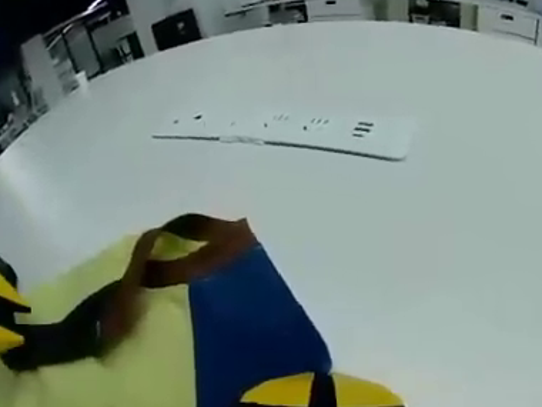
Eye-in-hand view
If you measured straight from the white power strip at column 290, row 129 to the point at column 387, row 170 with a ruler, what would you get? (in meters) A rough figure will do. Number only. 0.11
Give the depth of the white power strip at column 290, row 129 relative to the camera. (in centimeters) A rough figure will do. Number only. 28
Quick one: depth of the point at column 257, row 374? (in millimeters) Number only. 112
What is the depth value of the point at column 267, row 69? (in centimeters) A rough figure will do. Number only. 45
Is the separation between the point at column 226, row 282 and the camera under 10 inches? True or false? True.
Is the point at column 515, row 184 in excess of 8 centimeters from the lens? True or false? True.
